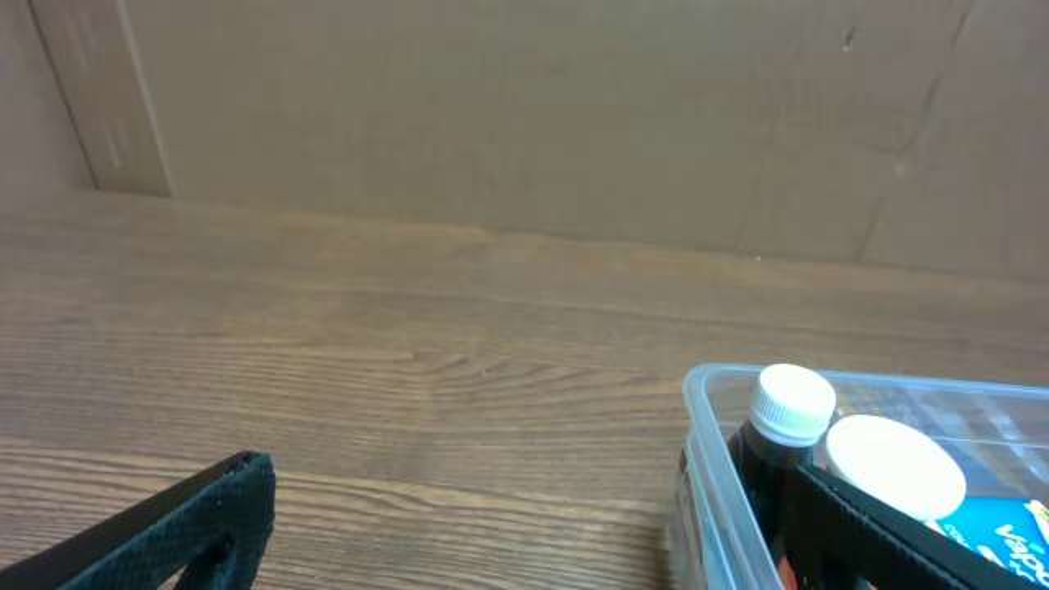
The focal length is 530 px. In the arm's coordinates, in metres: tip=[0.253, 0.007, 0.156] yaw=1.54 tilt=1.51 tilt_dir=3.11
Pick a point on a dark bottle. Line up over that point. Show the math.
Dark bottle: pixel (774, 441)
Spot straight below the gripper: below the image
Offset right in the image ≈ 0.108 m
Offset up in the image ≈ 0.092 m
Image right, in the arm's axes = (cos(yaw), sin(yaw)) = (cos(1.54), sin(1.54)) = (0.031, 1.000)
Image up, in the arm's axes = (-sin(yaw), cos(yaw)) = (-1.000, 0.031)
Move = offset right × image right + offset up × image up = 0.108 × (0.031, 1.000) + 0.092 × (-1.000, 0.031) = (-0.089, 0.111) m
Target = tip + move = (0.253, 0.007) + (-0.089, 0.111) = (0.164, 0.118) m
Length of the move = √((-0.089)² + 0.111²) = 0.142 m
Lined up to begin with (within 0.02 m)? 0.142 ≥ 0.02, so no
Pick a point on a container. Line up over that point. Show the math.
Container: pixel (985, 418)
Spot straight below the gripper: below the image
Offset right in the image ≈ 0.234 m
Offset up in the image ≈ 0.130 m
Image right, in the arm's axes = (cos(yaw), sin(yaw)) = (cos(1.54), sin(1.54)) = (0.031, 1.000)
Image up, in the arm's axes = (-sin(yaw), cos(yaw)) = (-1.000, 0.031)
Move = offset right × image right + offset up × image up = 0.234 × (0.031, 1.000) + 0.130 × (-1.000, 0.031) = (-0.123, 0.238) m
Target = tip + move = (0.253, 0.007) + (-0.123, 0.238) = (0.130, 0.245) m
Length of the move = √((-0.123)² + 0.238²) = 0.268 m
Lined up to begin with (within 0.02 m)? 0.268 ≥ 0.02, so no
